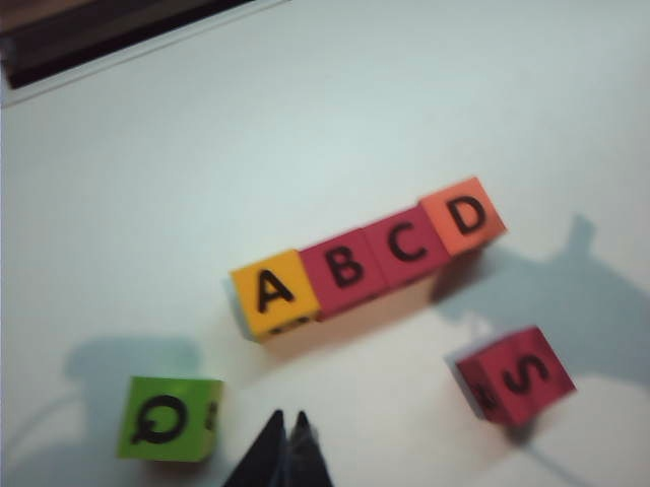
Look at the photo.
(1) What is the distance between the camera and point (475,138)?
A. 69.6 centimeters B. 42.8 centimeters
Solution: B
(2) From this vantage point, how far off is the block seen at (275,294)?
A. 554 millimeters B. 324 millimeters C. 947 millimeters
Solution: B
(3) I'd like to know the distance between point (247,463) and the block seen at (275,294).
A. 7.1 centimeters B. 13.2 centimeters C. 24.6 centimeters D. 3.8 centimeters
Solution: C
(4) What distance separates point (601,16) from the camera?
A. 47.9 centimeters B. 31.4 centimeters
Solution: A
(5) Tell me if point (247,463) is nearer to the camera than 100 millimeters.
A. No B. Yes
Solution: B
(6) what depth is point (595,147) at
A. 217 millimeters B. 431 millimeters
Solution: B
